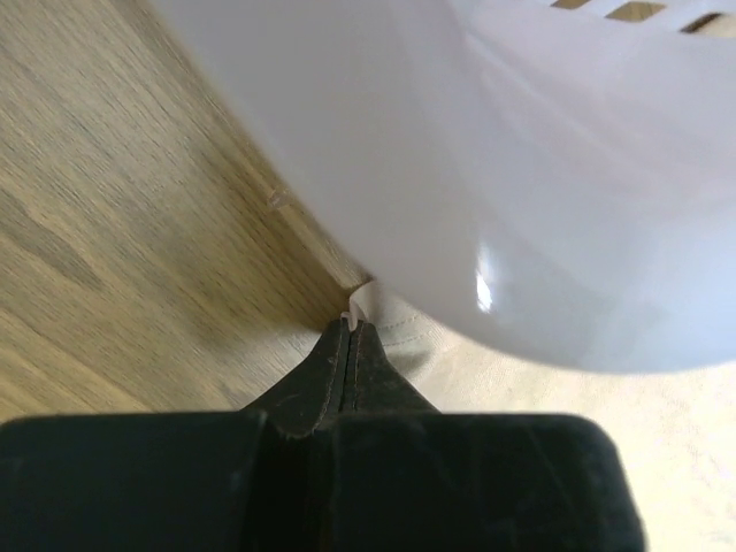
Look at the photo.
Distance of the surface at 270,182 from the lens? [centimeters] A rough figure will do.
13 centimeters

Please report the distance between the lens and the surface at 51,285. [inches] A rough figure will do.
5 inches

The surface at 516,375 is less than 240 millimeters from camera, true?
yes

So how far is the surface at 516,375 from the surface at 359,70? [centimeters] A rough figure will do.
13 centimeters

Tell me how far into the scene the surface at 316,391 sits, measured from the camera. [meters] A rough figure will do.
0.09 meters

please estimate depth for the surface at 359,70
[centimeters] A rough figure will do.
12 centimeters

